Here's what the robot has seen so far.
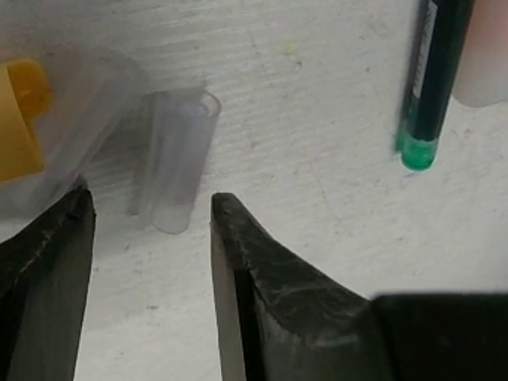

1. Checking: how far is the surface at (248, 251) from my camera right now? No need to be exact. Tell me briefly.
It's roughly 103 millimeters from the lens.
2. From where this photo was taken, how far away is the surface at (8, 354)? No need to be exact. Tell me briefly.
I'd say 77 millimeters.
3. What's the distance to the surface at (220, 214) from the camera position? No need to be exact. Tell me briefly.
It's 127 millimeters away.
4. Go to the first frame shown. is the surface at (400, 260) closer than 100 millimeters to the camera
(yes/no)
no
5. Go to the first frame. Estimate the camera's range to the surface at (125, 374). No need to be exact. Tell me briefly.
228 millimeters.
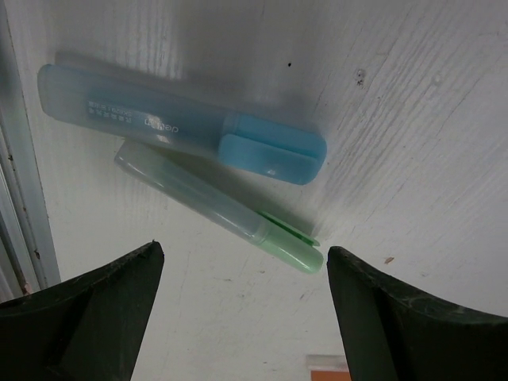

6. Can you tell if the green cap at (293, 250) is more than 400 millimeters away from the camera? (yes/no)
no
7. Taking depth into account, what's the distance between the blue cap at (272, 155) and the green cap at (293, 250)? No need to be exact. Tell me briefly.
approx 56 millimeters
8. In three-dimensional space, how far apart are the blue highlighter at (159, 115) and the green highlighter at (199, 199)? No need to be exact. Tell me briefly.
Somewhere around 42 millimeters.
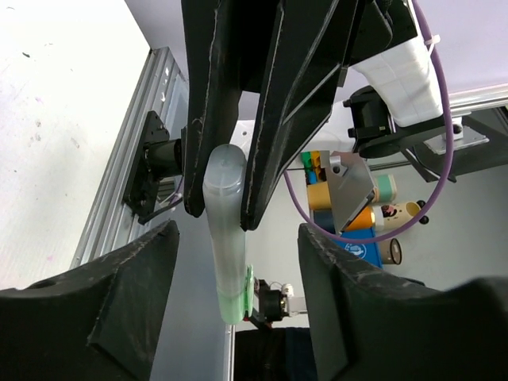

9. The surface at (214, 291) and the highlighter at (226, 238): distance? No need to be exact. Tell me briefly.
About 687 millimeters apart.
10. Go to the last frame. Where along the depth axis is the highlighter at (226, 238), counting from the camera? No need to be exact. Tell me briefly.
118 millimeters or so.
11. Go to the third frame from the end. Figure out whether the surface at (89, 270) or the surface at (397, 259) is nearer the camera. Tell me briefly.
That would be the surface at (89, 270).
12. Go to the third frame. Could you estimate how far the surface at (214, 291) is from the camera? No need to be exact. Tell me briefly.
763 millimeters or so.
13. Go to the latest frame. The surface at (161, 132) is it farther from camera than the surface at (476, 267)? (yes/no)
no
